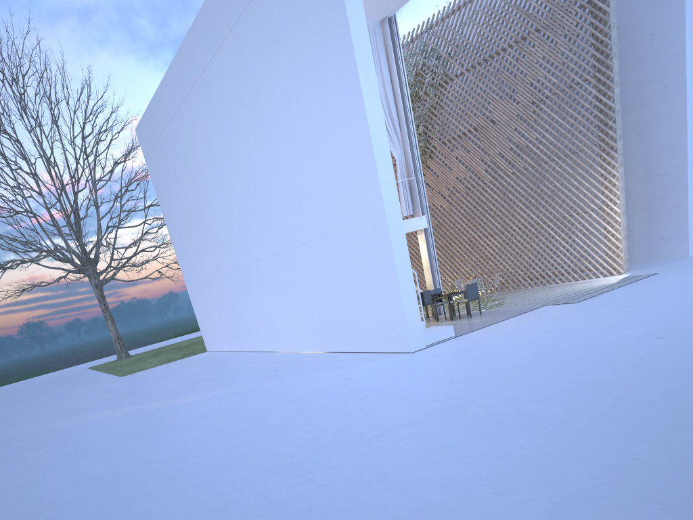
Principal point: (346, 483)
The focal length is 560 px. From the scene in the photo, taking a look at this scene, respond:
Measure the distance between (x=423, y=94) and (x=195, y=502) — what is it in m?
9.02

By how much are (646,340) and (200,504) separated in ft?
11.2

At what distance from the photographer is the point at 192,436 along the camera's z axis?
15.7 ft

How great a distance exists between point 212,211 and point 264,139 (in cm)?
257

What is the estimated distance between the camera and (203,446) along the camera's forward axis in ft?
14.3

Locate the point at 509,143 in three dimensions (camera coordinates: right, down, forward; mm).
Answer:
(2431, -5066, 8282)

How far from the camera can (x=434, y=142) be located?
9.28m

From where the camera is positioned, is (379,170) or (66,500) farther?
(379,170)

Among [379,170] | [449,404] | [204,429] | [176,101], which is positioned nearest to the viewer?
[449,404]

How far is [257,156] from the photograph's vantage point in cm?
719

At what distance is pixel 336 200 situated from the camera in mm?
6103

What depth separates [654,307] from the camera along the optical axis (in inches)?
203

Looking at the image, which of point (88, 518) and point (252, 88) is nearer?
point (88, 518)

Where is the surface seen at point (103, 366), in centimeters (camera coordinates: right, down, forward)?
(-706, -341, 1617)

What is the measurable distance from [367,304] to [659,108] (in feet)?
16.8

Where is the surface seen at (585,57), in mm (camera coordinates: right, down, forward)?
(3034, -5409, 7061)

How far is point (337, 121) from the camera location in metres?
5.58

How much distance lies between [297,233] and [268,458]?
459 centimetres

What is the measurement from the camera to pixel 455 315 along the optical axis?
781 centimetres

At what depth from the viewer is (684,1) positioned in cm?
685

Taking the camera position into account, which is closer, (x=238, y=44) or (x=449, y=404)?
(x=449, y=404)

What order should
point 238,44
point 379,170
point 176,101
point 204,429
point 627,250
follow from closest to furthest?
point 204,429 < point 379,170 < point 238,44 < point 627,250 < point 176,101

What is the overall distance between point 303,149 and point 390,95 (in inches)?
81.7
